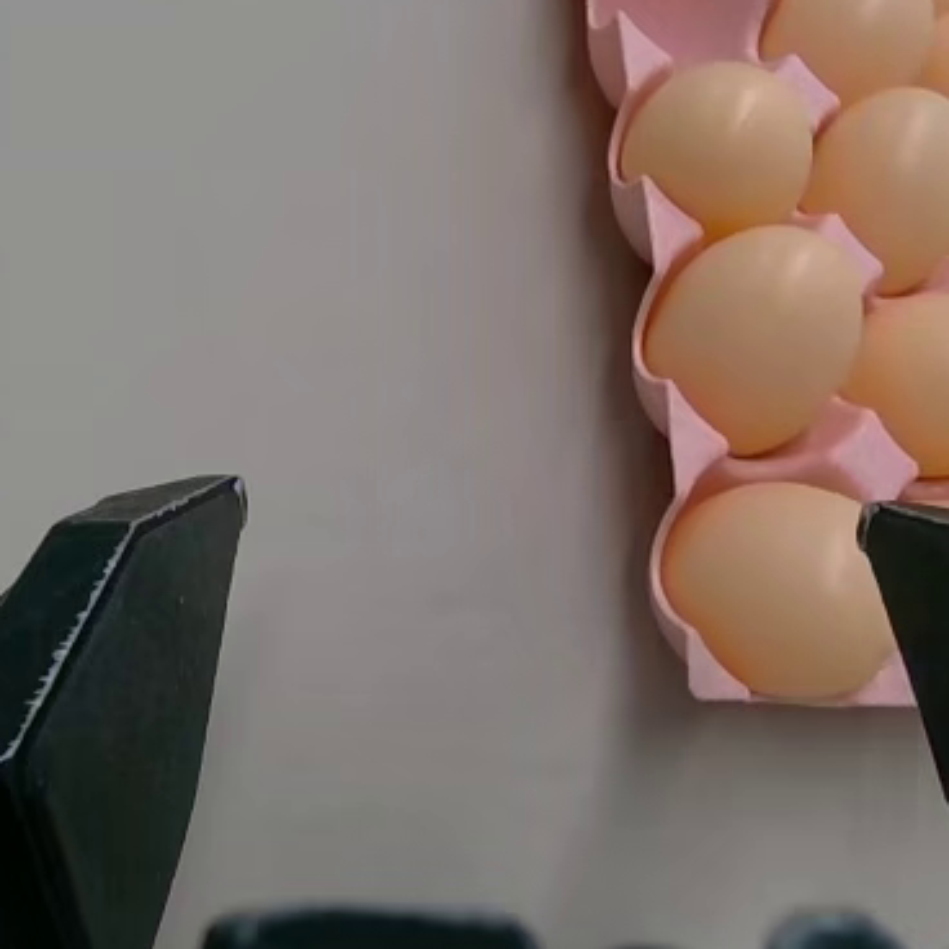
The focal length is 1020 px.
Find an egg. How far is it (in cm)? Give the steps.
Location: (725, 581)
Endpoints: (745, 488), (801, 700)
Size in pixels = √((801 - 745)² + (700 - 488)²) = 219 px
Real size ≈ 3.9 cm
Distance from the camera = focal length · real size / size in pixels = 1020 · 3.9 / 219 = 18.2 cm
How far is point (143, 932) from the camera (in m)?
0.072
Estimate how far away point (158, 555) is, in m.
0.076
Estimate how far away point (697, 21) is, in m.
0.262
